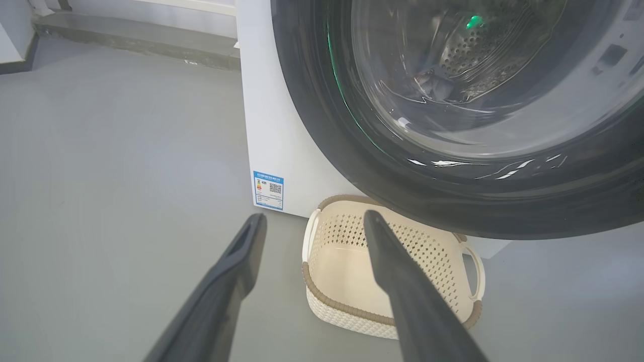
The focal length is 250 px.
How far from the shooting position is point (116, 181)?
587 mm

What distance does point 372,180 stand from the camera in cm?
37.9

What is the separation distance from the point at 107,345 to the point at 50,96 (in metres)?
0.92

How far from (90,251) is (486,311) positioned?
0.78m

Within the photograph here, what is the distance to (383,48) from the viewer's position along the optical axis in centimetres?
32.1

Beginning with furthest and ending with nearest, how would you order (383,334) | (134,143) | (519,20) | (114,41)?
(114,41)
(134,143)
(383,334)
(519,20)

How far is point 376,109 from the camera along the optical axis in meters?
0.35

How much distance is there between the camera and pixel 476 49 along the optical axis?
31.7 centimetres

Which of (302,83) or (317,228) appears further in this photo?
(317,228)

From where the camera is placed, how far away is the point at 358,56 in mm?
322

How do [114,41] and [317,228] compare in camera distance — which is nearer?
[317,228]

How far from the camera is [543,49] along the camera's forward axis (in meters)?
0.29

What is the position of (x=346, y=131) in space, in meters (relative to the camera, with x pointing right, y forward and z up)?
(0.038, 0.358, 0.065)

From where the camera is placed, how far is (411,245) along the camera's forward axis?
20.14 inches

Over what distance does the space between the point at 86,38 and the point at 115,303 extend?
1289mm

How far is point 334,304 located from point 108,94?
1.05 meters

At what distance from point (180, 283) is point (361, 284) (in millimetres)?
341

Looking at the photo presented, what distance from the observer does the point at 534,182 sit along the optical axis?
0.33 meters

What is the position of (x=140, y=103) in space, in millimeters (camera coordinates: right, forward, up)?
(-622, 832, 253)

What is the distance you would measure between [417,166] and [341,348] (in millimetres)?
318

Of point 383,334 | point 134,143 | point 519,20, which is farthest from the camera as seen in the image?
point 134,143

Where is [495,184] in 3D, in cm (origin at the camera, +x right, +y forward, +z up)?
(25.4, 35.0, -1.1)

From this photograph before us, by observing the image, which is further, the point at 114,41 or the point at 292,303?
the point at 114,41
